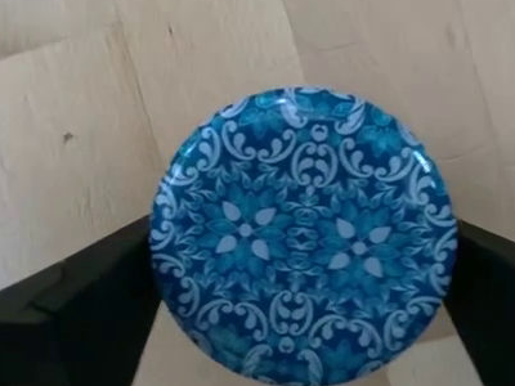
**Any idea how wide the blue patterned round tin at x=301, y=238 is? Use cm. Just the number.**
5.8

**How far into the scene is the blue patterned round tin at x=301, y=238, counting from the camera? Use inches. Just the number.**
3.2

